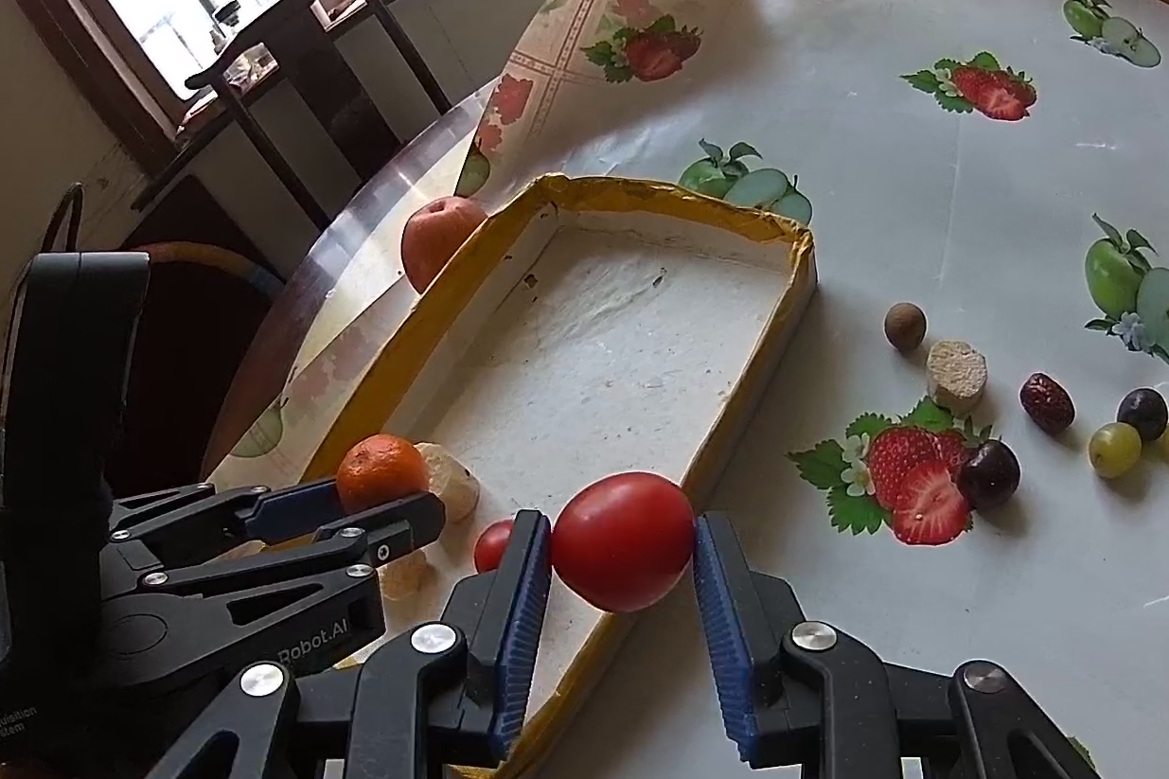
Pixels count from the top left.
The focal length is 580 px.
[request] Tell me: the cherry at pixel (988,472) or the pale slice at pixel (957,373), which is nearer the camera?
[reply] The cherry.
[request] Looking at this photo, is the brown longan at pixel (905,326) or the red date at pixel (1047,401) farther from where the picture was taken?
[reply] The brown longan.
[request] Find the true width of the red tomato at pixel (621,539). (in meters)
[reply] 0.029 meters.
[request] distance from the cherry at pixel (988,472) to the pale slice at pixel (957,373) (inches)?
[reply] 2.1 inches.
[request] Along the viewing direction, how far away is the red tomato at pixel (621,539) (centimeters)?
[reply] 11.6 centimeters.
